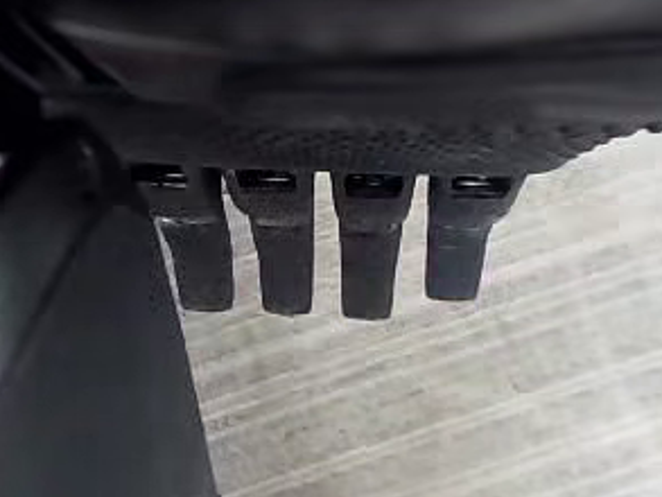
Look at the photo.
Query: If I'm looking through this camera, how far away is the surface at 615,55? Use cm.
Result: 6.2 cm.
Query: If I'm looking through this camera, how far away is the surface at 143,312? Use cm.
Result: 7.4 cm.
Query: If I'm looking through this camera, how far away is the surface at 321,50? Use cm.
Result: 6.0 cm.
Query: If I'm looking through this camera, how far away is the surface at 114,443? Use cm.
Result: 6.6 cm.
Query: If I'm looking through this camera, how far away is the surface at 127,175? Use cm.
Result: 7.9 cm.
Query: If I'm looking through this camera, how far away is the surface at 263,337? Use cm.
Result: 61.9 cm.
